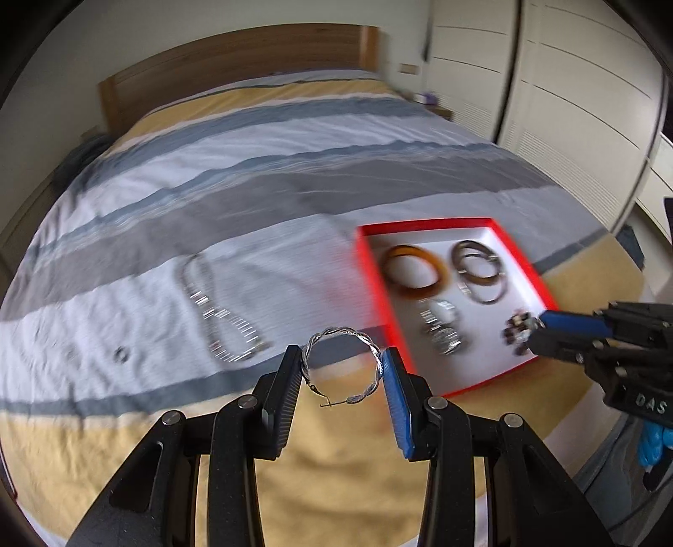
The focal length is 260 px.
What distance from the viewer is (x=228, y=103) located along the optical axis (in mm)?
909

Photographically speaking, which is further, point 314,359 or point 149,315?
point 149,315

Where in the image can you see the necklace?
(223, 312)

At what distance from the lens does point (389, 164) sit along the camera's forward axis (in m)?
0.478

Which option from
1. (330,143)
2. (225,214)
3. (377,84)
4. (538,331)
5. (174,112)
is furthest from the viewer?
(377,84)

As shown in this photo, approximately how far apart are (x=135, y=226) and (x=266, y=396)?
48.2 centimetres

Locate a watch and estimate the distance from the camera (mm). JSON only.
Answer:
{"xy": [442, 328], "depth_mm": 248}

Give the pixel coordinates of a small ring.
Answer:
(122, 354)

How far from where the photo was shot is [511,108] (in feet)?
3.326

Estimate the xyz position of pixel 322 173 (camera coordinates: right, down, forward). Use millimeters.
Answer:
(-35, -206, 441)

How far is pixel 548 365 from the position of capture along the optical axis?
8.36 inches

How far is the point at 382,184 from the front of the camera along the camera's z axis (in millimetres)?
420

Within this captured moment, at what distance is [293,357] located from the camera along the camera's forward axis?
106 mm

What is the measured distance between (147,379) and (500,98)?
1.912 meters

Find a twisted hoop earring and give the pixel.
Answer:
(342, 365)

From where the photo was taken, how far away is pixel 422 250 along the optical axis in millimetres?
313

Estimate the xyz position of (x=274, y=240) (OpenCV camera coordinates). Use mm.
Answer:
(-85, -60, 320)

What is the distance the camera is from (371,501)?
146mm

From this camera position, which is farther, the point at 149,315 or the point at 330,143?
the point at 330,143

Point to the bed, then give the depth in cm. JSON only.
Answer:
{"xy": [295, 177], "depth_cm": 42.8}

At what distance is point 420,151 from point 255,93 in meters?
0.963

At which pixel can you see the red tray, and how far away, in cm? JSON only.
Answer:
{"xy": [522, 257], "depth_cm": 27.4}

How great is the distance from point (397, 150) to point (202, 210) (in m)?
0.440
